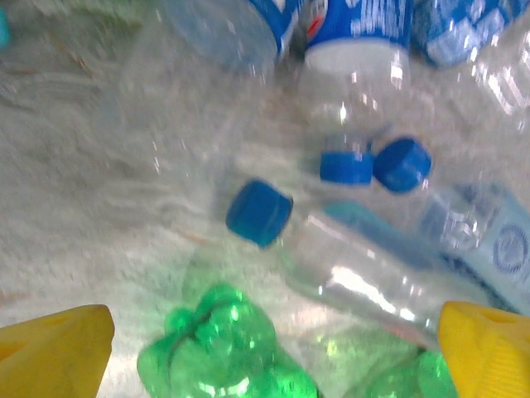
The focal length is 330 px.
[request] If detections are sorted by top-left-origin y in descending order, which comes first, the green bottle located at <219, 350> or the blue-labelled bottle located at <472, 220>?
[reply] The green bottle
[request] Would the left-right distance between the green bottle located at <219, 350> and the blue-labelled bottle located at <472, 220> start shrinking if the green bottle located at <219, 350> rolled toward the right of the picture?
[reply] Yes
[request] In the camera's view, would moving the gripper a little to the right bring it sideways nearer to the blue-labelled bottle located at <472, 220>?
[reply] Yes
